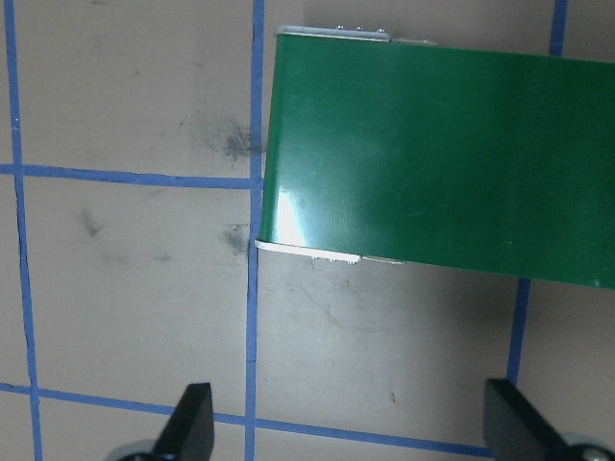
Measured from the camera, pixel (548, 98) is 299 mm away.
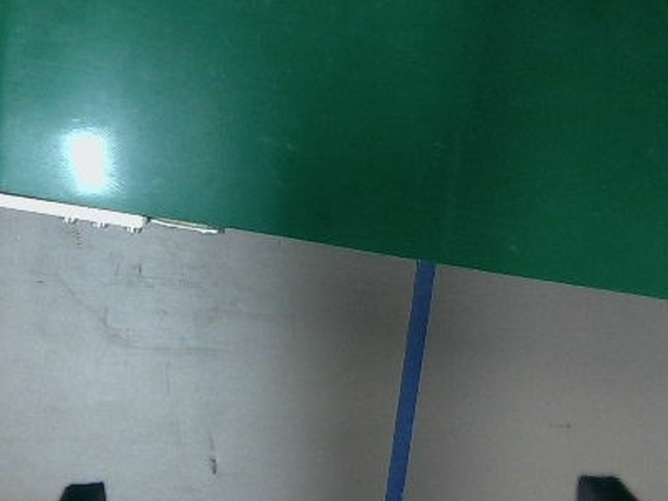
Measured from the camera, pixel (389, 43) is 323 mm away.
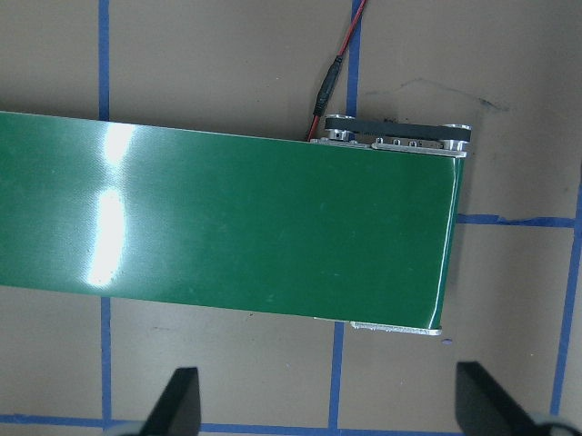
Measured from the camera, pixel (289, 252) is 362 mm away.
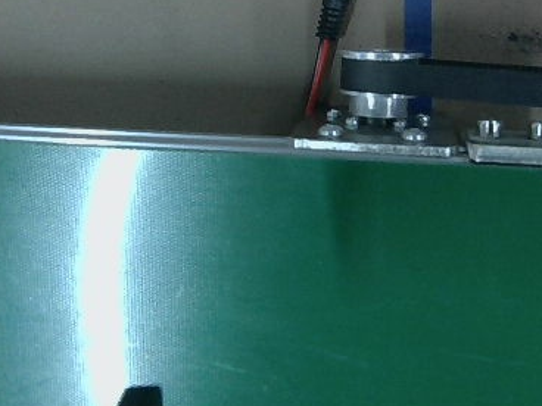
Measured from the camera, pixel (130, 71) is 268 mm away.
